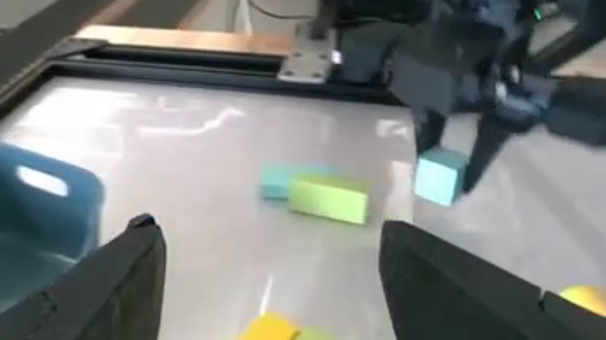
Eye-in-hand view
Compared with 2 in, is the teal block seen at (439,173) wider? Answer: Nope
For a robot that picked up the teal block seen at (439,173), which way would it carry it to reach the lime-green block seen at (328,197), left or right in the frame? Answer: Left
